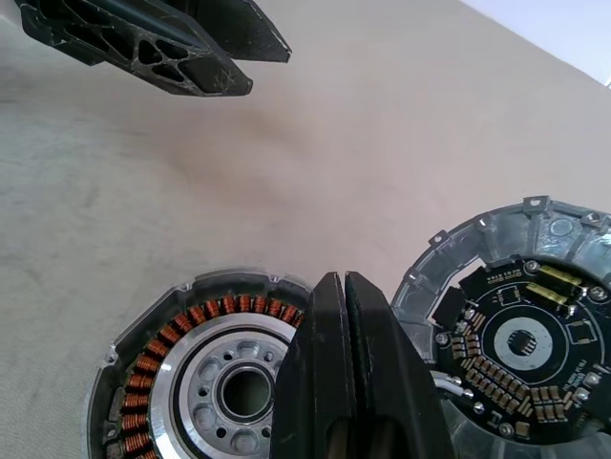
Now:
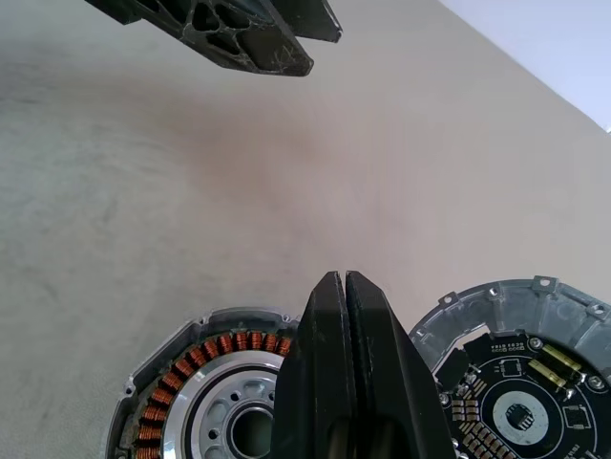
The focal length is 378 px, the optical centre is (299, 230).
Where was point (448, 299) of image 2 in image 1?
[438, 238]
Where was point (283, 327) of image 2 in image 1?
[272, 289]
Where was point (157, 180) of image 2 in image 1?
[137, 165]
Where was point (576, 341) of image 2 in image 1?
[573, 255]
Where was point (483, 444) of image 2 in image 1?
[486, 376]
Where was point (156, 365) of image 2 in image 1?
[140, 334]
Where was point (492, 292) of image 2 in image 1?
[482, 222]
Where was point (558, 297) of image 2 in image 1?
[550, 215]
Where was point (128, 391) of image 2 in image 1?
[110, 360]
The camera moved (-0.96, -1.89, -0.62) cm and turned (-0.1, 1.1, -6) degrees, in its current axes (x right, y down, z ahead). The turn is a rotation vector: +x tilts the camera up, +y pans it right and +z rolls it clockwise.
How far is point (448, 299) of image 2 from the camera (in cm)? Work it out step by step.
In image 1: (438, 238)
Lens distortion: small
Corrected for the turn = (438, 238) rotated by (0.1, -1.1, 6) degrees = (428, 251)
Shift in y = 251 - 299 = -48 px
Pixels from centre = 251 - 230 = 21 px
Depth = (focal length · move down - pixels from centre · move ahead) / shift = (378 · (-1.89) - 21 · (-0.62)) / (-48) = (-714.42 - (-13.02)) / (-48) = -701.4 / (-48) = 14.6 cm
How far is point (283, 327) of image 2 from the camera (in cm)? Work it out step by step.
In image 1: (272, 289)
Lens distortion: small
Corrected for the turn = (272, 289) rotated by (0.1, -1.1, 6) degrees = (259, 285)
Shift in y = 285 - 327 = -42 px
Pixels from centre = 285 - 230 = 55 px
Depth = (focal length · move down - pixels from centre · move ahead) / shift = (378 · (-1.89) - 55 · (-0.62)) / (-42) = (-714.42 - (-34.1)) / (-42) = -680.32 / (-42) = 16.2 cm
